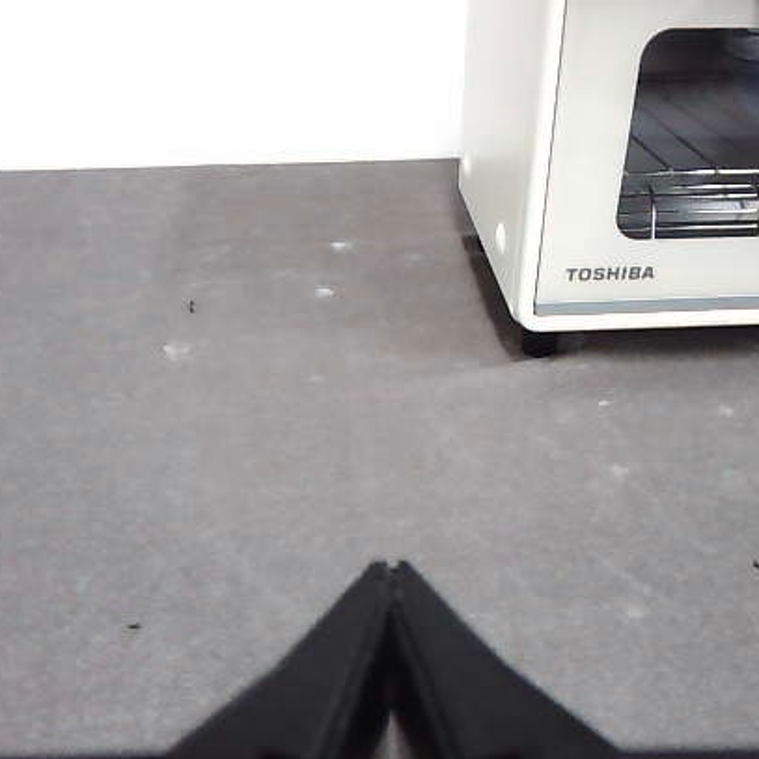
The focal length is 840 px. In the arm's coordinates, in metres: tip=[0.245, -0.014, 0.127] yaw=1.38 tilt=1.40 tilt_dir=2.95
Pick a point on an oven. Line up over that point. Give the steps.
Oven: at (713, 278)
Going straight down, the gripper lands: below the picture
Offset right in the picture: about 0.150 m
Offset up in the picture: about 0.284 m
Picture right, in the arm's axes = (cos(yaw), sin(yaw)) = (cos(1.38), sin(1.38)) = (0.190, 0.982)
Picture up, in the arm's axes = (-sin(yaw), cos(yaw)) = (-0.982, 0.190)
Move = offset right * picture right + offset up * picture up = 0.150 * (0.190, 0.982) + 0.284 * (-0.982, 0.190) = (-0.250, 0.201) m
Goal = tip + move = (0.245, -0.014) + (-0.250, 0.201) = (-0.005, 0.187) m
Distance to move = sqrt((-0.250)^2 + 0.201^2) = 0.321 m
Lined up before the move (within 0.02 m)? 0.321 >= 0.02, so no
